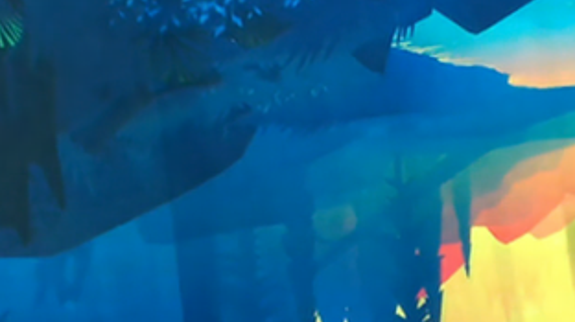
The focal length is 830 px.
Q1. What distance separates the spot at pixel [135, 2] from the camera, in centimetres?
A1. I'd say 47 centimetres.

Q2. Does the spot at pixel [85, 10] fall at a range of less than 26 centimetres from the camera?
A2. Nope

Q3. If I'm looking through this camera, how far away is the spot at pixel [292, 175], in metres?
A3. About 0.48 metres from the camera.

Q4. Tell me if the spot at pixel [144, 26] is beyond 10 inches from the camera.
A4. Yep

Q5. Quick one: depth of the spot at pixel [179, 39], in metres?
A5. Approximately 0.47 metres.

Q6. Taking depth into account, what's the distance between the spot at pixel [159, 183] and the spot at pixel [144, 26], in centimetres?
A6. approx 9 centimetres

